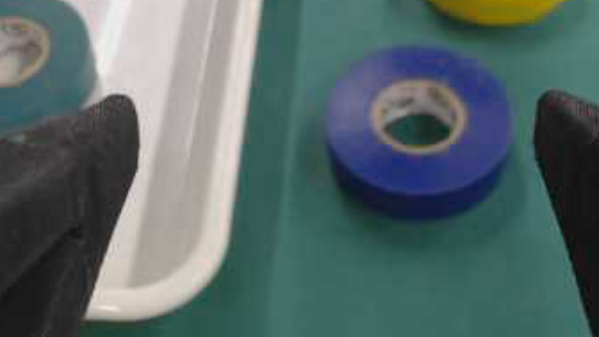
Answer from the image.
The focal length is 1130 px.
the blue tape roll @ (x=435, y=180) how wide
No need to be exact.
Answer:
7 centimeters
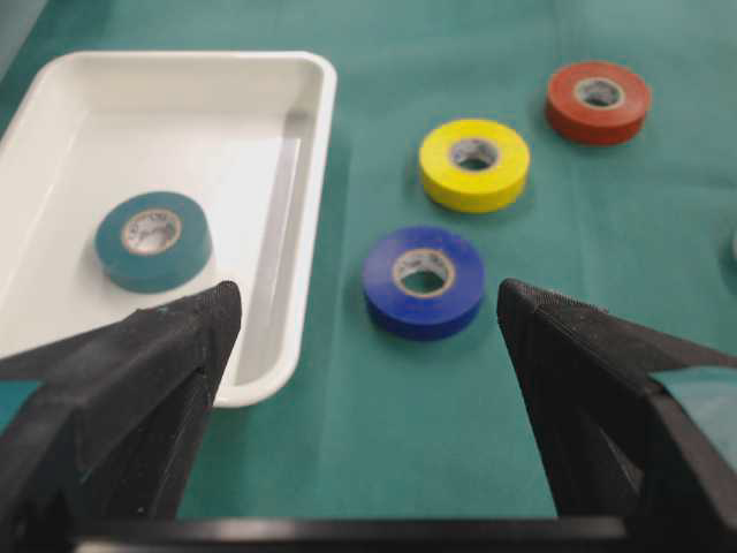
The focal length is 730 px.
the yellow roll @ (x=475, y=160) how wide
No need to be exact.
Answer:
7 centimeters
